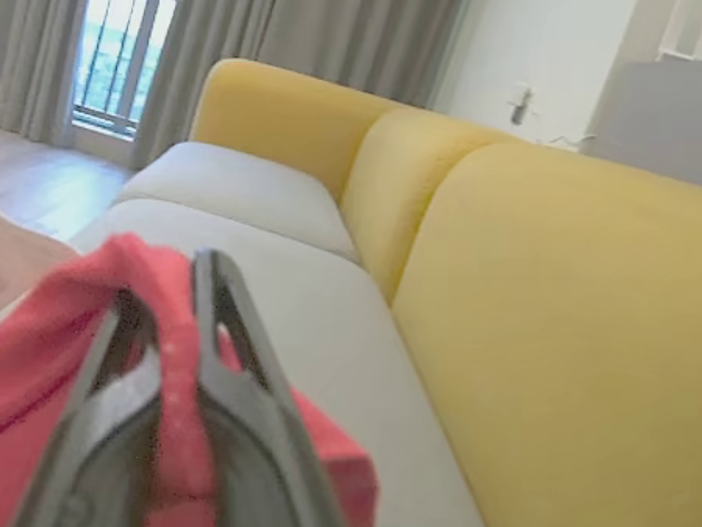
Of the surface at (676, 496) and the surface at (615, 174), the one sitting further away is the surface at (615, 174).
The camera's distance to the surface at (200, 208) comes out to 156.8 centimeters.
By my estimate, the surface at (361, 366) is 97.5 centimeters from the camera.
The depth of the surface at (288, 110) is 268.4 centimeters.
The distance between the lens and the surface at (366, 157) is 241.6 centimeters.
